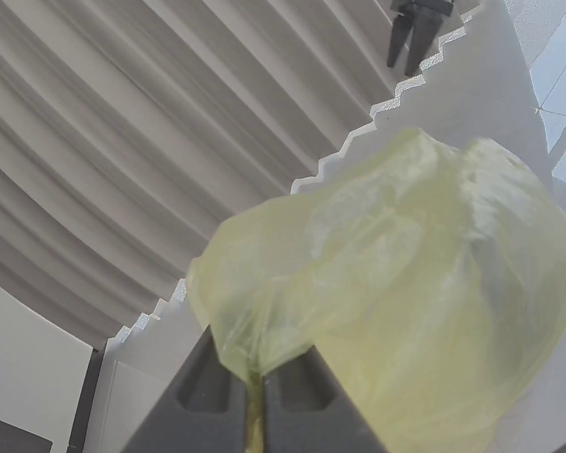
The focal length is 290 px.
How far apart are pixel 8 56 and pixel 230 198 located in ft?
4.184

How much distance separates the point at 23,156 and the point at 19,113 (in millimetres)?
228

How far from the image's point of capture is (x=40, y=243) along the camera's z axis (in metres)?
1.331

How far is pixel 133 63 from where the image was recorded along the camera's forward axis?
39.35 inches

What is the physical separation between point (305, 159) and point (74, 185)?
1.165 meters

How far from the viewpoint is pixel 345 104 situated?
4.350ft

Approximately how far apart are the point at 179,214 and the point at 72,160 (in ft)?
1.997

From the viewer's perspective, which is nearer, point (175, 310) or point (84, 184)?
point (84, 184)

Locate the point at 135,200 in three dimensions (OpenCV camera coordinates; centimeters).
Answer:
(-74.6, -10.5, 137.6)

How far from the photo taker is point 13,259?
1.325m

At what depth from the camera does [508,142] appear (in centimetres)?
81.7

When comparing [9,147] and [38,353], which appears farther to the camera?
[38,353]

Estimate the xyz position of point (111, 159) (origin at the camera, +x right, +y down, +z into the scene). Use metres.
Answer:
(-0.783, -0.277, 1.169)

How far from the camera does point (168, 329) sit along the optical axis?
1547 mm

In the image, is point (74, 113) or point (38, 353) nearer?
point (74, 113)

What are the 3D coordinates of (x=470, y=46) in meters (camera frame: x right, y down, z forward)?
(0.979, -0.824, 1.151)

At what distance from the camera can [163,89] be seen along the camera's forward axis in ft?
3.590

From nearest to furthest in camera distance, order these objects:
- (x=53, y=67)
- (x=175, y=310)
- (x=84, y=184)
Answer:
(x=53, y=67)
(x=84, y=184)
(x=175, y=310)

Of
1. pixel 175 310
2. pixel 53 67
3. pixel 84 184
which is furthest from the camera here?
pixel 175 310

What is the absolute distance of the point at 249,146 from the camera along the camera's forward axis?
1.355 metres

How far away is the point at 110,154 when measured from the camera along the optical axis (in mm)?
1163

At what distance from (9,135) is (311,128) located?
1514 millimetres

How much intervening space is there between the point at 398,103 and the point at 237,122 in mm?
825
